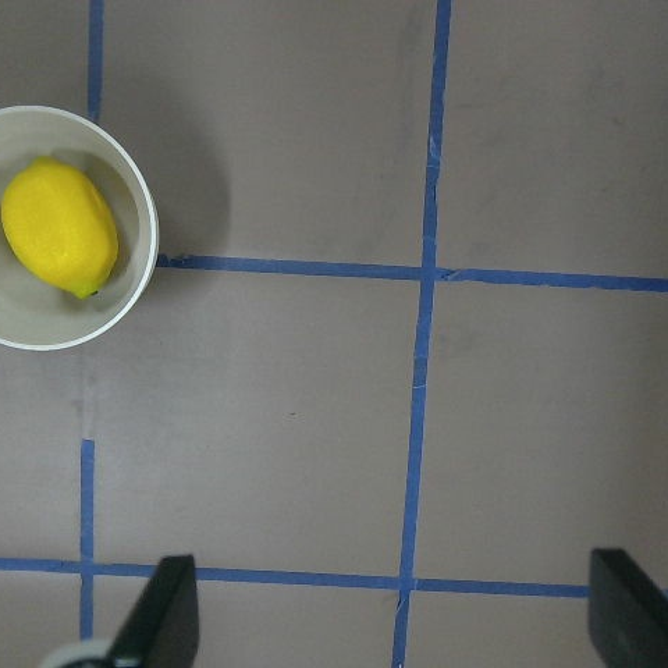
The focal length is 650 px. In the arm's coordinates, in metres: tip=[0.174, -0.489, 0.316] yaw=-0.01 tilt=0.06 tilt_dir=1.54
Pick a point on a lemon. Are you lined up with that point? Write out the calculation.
Lemon: pixel (61, 235)
Spot straight below the gripper: (358, 390)
Error right in the picture ≈ -0.189 m
Error up in the picture ≈ 0.113 m
Picture right, in the arm's axes = (cos(yaw), sin(yaw)) = (cos(-0.01), sin(-0.01)) = (1.000, -0.010)
Picture up, in the arm's axes = (-sin(yaw), cos(yaw)) = (0.010, 1.000)
Move = error right × picture right + error up × picture up = -0.189 × (1.000, -0.010) + 0.113 × (0.010, 1.000) = (-0.188, 0.115) m
Target = tip + move = (0.174, -0.489) + (-0.188, 0.115) = (-0.014, -0.374) m
Length of the move = √((-0.188)² + 0.115²) = 0.220 m
Lined up (within 0.02 m)? 0.220 ≥ 0.02, so no
